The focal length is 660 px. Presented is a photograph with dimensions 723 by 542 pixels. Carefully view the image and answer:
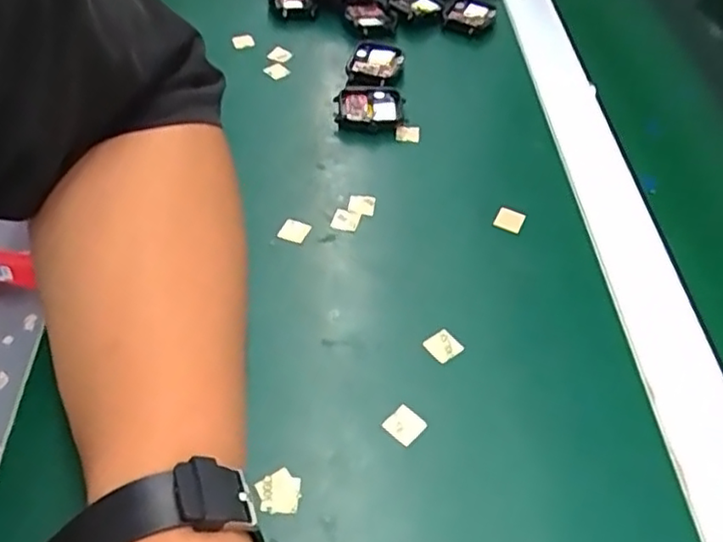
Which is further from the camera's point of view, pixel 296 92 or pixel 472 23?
pixel 472 23

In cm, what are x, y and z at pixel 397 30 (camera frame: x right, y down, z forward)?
(2.9, -19.1, 52.6)

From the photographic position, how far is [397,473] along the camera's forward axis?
295 mm

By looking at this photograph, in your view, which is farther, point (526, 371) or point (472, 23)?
point (472, 23)

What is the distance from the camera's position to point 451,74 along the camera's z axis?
1.624 ft

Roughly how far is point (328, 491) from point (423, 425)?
5.4cm

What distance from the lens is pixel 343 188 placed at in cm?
40.8

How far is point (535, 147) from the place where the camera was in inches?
17.67

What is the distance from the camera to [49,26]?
24.4 centimetres

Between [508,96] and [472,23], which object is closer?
[508,96]

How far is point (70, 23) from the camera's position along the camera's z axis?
25.0 centimetres

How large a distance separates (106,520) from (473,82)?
39.1cm

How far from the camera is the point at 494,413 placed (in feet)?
1.03

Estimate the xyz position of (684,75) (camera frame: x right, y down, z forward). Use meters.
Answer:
(0.399, -0.242, 0.819)

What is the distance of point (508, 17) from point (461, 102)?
0.14 meters

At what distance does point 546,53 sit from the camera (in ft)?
1.77

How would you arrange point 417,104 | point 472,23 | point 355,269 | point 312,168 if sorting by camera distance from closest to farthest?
point 355,269
point 312,168
point 417,104
point 472,23

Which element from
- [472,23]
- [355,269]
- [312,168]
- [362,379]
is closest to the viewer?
[362,379]

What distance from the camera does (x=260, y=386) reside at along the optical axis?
31.1cm

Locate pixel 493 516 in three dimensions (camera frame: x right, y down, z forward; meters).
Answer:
(0.056, 0.105, 0.284)

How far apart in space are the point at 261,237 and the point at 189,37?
0.11 meters

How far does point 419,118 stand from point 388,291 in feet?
0.48

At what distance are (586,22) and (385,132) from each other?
567 mm
